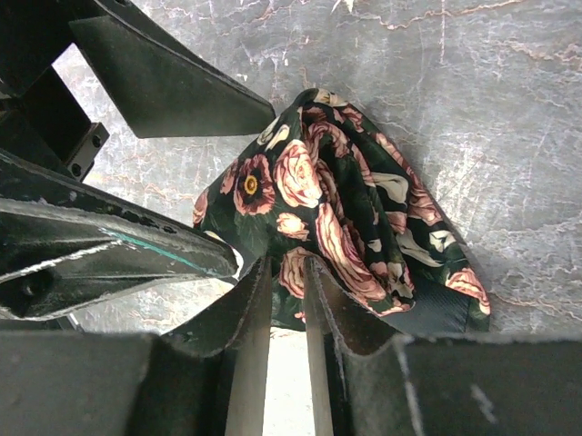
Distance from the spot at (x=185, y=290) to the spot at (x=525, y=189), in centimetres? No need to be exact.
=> Approximately 22 centimetres
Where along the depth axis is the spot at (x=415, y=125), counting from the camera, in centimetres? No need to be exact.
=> Approximately 16 centimetres
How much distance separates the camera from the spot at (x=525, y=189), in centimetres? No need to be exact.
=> Approximately 13 centimetres
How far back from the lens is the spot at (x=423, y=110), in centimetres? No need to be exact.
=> Approximately 15 centimetres
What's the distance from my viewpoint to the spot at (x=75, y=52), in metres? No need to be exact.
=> Approximately 0.38 metres
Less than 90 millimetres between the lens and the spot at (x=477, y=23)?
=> No
